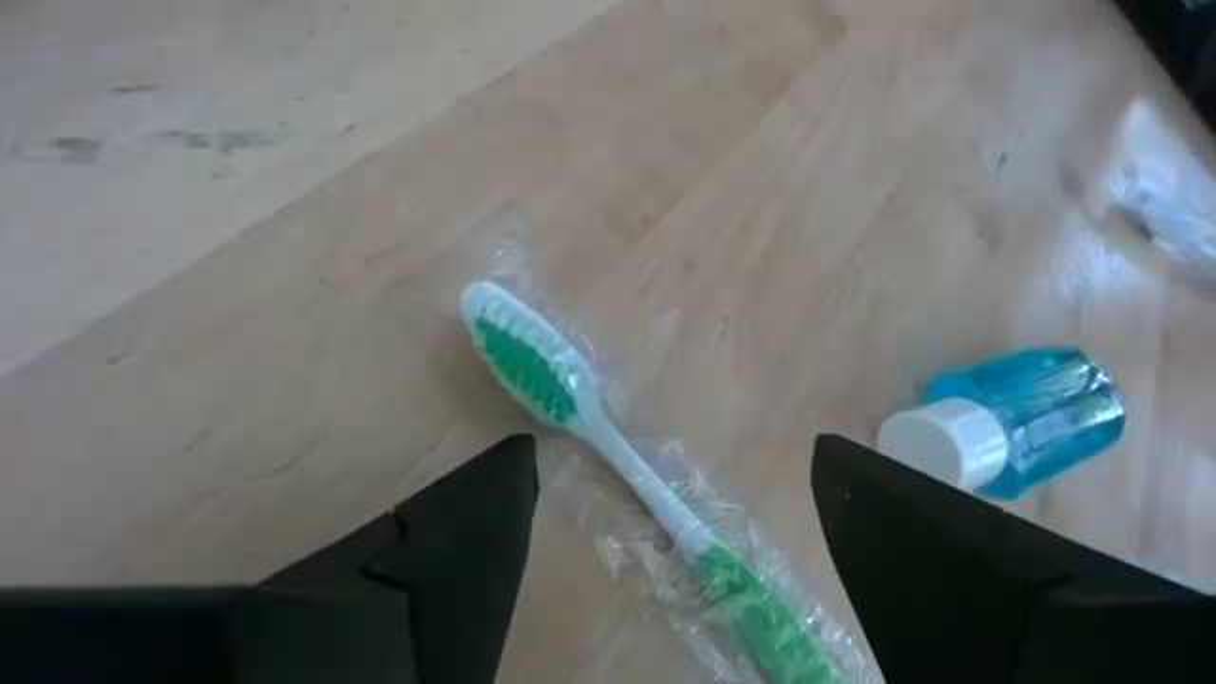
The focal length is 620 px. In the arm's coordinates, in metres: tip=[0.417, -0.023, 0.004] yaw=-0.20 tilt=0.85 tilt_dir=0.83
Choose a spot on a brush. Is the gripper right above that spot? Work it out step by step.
Brush: pixel (618, 447)
Spot straight below the gripper: (635, 465)
Offset right in the image ≈ -0.004 m
Offset up in the image ≈ 0.003 m
Image right, in the arm's axes = (cos(yaw), sin(yaw)) = (cos(-0.20), sin(-0.20)) = (0.980, -0.199)
Image up, in the arm's axes = (-sin(yaw), cos(yaw)) = (0.199, 0.980)
Move = offset right × image right + offset up × image up = -0.004 × (0.980, -0.199) + 0.003 × (0.199, 0.980) = (-0.003, 0.004) m
Target = tip + move = (0.417, -0.023) + (-0.003, 0.004) = (0.414, -0.019) m
Distance to move = √((-0.003)² + 0.004²) = 0.005 m
Lined up (within 0.02 m)? 0.005 < 0.02, so yes
